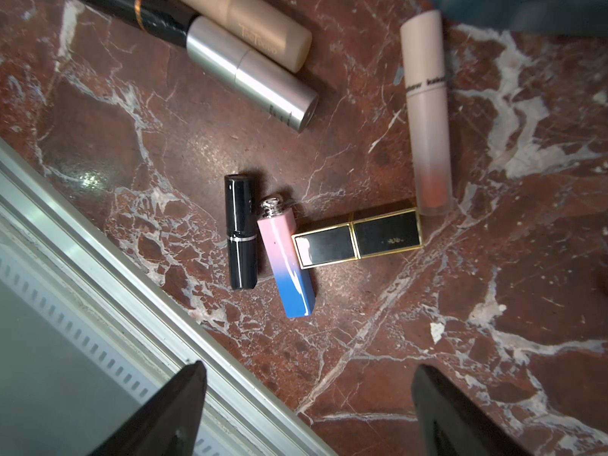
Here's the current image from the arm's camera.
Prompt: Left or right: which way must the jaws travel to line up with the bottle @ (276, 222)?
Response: left

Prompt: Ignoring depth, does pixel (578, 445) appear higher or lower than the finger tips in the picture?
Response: lower

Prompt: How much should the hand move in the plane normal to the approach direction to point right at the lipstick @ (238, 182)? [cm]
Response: left by 4.5 cm; up by 4.0 cm

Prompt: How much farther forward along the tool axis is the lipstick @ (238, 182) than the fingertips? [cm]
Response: 9.5 cm

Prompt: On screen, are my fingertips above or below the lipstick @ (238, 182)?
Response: below

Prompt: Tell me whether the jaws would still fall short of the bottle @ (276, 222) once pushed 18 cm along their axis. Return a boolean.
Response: false

